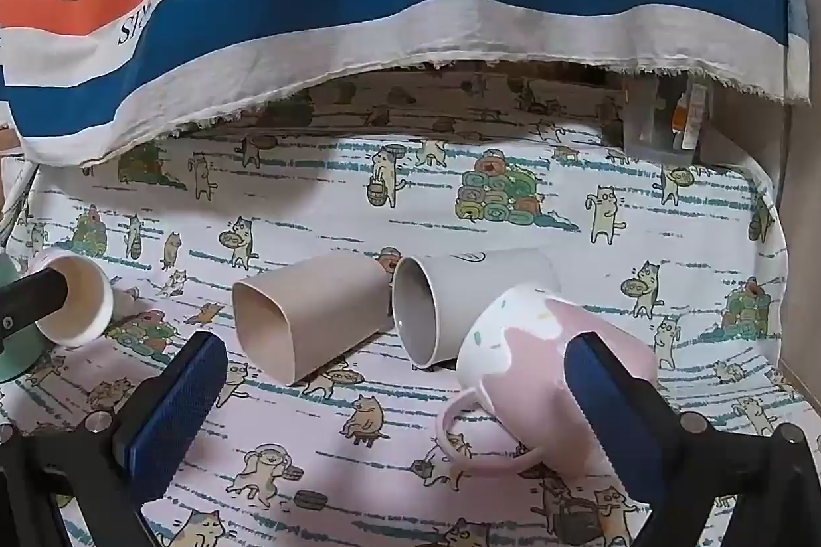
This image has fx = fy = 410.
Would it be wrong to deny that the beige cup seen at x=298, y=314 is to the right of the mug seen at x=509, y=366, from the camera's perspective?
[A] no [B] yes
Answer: [A] no
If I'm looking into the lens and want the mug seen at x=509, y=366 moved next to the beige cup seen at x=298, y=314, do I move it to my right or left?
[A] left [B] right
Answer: [B] right
